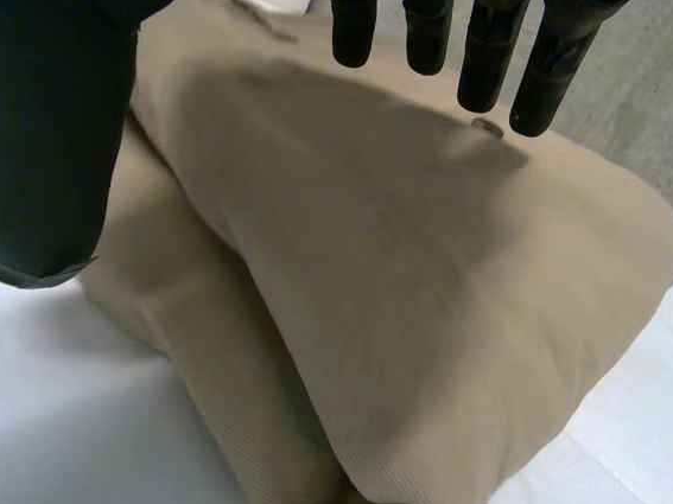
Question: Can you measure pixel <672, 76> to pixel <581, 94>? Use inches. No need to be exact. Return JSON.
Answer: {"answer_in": 4}

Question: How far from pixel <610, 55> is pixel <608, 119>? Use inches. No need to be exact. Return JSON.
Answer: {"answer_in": 3}

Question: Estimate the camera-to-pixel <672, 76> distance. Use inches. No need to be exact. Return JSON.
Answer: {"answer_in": 22}

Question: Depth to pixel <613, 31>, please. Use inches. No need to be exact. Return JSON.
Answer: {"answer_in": 23}

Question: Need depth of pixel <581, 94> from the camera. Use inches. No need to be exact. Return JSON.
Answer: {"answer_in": 25}

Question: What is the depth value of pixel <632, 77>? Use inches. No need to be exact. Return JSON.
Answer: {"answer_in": 23}

